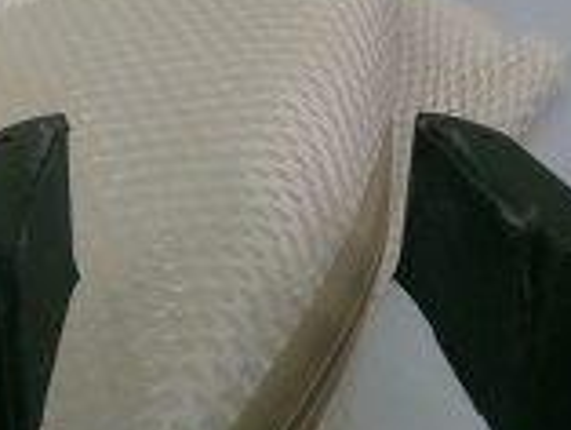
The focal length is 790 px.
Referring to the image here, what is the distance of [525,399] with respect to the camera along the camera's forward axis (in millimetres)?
81

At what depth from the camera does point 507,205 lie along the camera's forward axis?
8.2 centimetres

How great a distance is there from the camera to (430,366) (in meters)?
0.194

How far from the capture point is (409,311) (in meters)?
0.200

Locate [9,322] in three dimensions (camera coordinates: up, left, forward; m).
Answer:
(-0.010, 0.025, 0.071)

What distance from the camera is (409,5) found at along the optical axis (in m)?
0.227

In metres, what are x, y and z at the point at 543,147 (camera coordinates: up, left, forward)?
(0.018, -0.067, 0.217)

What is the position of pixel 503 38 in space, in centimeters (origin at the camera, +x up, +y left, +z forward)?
(5.0, -6.0, 22.6)

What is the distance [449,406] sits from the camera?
0.190m

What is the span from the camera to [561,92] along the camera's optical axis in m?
0.225

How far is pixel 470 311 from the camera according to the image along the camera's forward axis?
0.295 feet

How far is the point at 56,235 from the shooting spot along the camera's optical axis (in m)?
0.089
